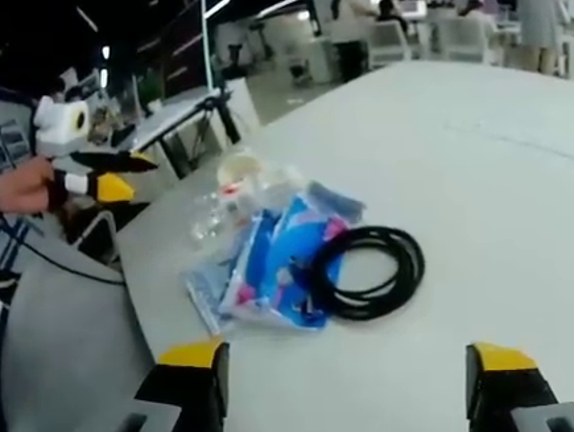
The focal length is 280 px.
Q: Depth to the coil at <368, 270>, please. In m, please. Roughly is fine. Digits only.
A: 0.26
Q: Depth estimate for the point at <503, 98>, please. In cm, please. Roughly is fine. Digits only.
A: 46
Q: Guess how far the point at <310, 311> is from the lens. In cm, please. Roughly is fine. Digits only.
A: 23
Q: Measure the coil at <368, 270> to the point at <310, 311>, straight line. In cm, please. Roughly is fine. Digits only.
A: 7
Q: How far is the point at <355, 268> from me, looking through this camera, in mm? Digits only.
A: 266
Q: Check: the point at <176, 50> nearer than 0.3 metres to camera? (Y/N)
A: N
